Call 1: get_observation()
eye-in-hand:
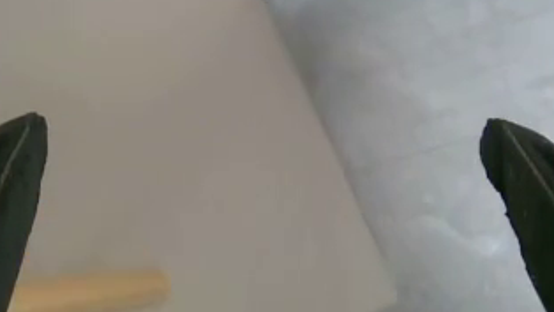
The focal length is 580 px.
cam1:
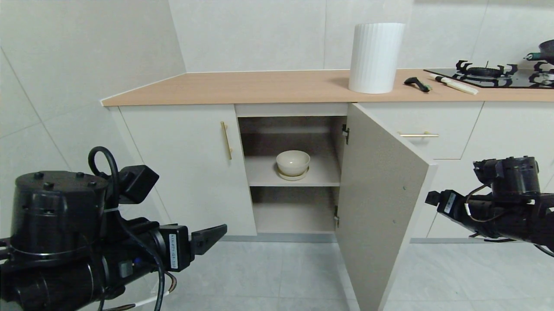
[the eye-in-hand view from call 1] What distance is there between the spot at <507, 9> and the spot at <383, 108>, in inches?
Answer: 7
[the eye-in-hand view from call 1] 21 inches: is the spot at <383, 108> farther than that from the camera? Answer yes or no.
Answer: yes
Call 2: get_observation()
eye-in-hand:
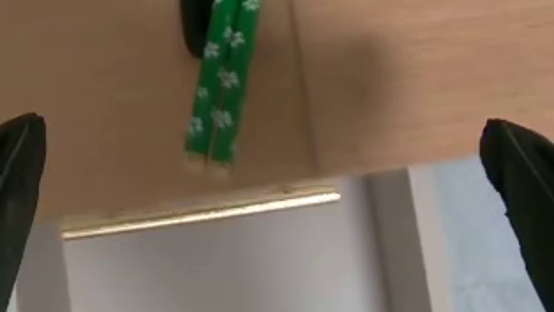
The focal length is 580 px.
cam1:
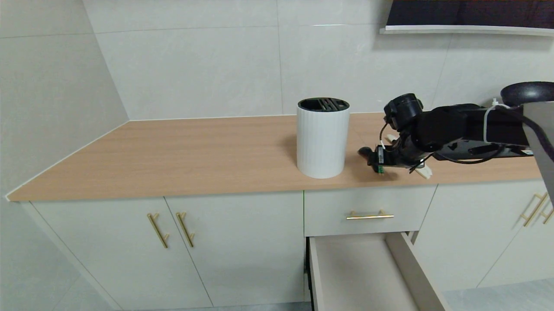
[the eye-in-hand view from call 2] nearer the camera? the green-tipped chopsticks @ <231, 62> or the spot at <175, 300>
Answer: green-tipped chopsticks @ <231, 62>
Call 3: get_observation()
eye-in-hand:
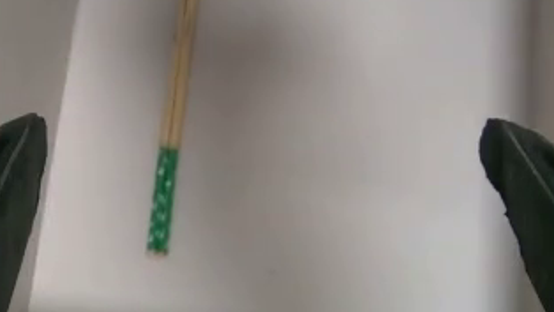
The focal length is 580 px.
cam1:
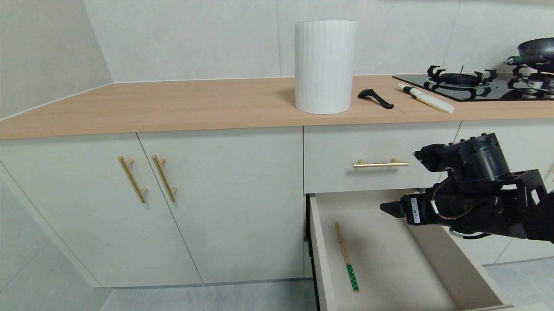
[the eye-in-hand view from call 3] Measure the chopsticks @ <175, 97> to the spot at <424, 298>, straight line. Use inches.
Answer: 8
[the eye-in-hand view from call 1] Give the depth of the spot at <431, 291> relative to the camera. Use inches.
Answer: 27
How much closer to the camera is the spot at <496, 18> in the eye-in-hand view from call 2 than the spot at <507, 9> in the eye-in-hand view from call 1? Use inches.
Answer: 20
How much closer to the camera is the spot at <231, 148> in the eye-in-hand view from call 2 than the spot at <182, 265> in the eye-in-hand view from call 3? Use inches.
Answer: 8
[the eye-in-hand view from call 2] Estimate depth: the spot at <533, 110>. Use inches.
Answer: 8
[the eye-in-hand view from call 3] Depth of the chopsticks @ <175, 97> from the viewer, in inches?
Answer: 15
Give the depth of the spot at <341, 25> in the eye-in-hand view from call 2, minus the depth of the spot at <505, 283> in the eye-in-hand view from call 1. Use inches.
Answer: -18
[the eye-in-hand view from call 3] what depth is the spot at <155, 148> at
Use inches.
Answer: 16
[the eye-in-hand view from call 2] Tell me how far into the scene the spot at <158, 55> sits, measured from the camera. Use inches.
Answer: 7
